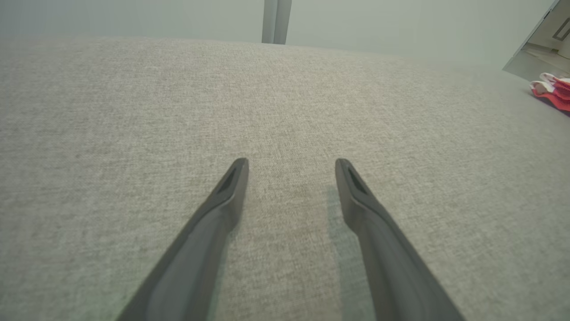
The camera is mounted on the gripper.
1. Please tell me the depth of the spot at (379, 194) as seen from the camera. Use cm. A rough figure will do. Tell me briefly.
Seen from the camera, the spot at (379, 194) lies at a depth of 12 centimeters.
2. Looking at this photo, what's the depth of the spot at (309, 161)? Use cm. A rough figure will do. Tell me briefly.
The camera is separated from the spot at (309, 161) by 12 centimeters.
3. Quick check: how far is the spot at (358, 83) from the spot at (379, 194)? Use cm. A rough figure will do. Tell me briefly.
distance from the spot at (358, 83) to the spot at (379, 194) is roughly 13 centimeters
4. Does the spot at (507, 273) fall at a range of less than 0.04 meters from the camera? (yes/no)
no
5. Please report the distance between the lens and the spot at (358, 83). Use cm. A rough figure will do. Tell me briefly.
The distance between the lens and the spot at (358, 83) is 21 centimeters.
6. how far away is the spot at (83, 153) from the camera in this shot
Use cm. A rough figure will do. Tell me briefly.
The camera sees the spot at (83, 153) at a depth of 11 centimeters.
